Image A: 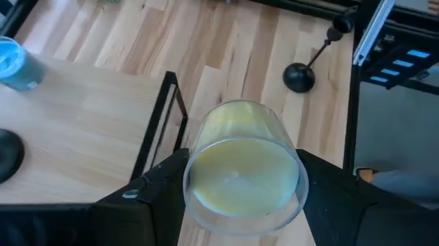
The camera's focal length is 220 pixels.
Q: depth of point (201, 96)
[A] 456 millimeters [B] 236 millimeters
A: [A]
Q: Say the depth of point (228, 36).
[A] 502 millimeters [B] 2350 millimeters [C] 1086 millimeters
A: [A]
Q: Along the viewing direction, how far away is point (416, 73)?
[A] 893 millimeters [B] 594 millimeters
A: [B]
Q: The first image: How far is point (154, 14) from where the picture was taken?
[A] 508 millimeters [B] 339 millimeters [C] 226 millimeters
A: [A]
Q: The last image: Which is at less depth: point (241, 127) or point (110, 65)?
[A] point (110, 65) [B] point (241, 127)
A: [B]
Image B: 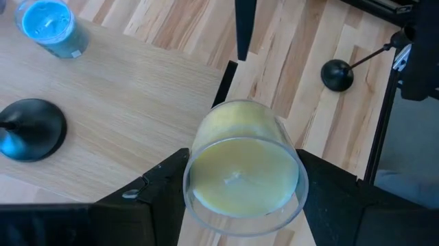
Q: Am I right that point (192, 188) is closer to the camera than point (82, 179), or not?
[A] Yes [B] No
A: [A]
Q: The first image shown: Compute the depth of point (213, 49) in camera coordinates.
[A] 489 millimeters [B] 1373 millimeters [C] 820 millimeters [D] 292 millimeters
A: [A]
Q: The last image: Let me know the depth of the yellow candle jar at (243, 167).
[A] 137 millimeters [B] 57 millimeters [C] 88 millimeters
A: [C]
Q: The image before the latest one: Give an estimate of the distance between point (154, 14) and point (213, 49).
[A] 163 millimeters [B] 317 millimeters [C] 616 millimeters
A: [A]
